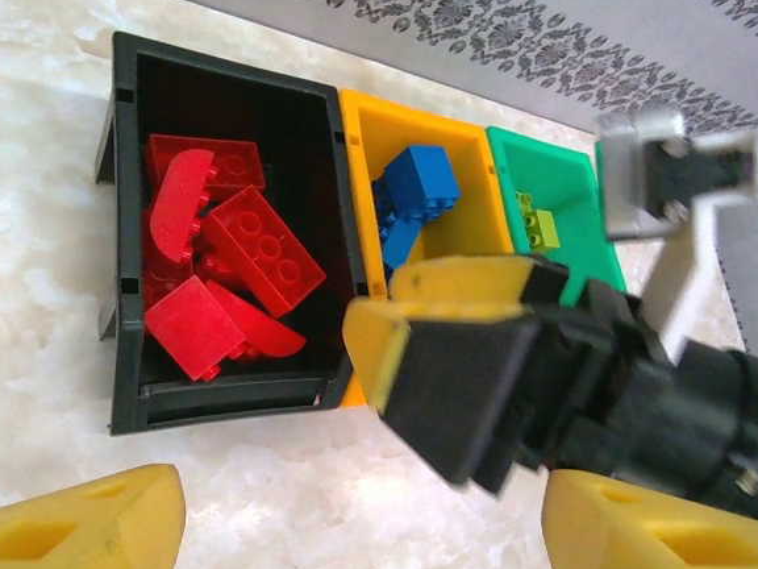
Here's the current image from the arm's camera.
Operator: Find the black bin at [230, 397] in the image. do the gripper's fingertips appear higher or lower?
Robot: In the image, the gripper's fingertips appear lower than the black bin at [230, 397].
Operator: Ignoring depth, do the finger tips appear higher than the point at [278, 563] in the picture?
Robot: Yes.
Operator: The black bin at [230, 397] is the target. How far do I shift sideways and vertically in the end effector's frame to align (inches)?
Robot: It's 2.6 in to the left and 3.3 in down in the gripper's frame.
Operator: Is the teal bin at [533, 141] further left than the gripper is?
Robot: No
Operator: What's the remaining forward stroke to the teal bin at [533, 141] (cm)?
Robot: About 33.6 cm, forward only.
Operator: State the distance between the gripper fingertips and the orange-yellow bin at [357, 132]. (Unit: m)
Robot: It measures 0.243 m.
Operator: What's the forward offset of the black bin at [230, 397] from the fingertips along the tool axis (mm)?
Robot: About 142 mm, forward only.
